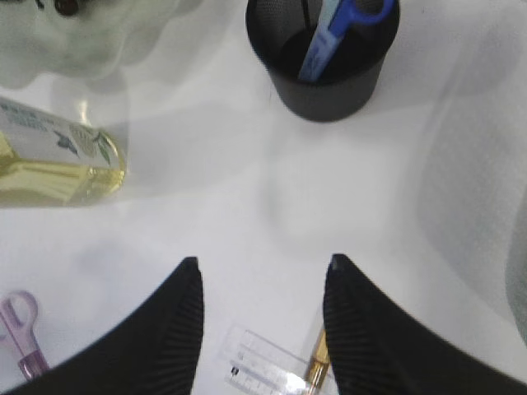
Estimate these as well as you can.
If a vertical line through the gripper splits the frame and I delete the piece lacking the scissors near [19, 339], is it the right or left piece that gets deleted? Right.
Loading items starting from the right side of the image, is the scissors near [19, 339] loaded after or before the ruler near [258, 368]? After.
